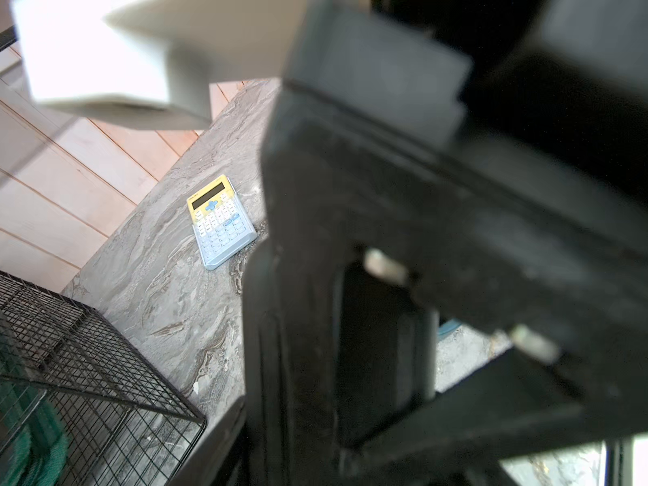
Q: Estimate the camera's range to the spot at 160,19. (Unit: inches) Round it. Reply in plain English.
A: 2 inches, roughly.
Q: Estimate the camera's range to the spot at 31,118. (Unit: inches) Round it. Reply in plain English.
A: 17 inches, roughly.
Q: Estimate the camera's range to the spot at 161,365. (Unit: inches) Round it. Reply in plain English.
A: 13 inches, roughly.
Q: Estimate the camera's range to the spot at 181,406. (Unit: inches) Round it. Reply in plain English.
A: 11 inches, roughly.
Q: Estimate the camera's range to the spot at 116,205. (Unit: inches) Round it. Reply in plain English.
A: 21 inches, roughly.
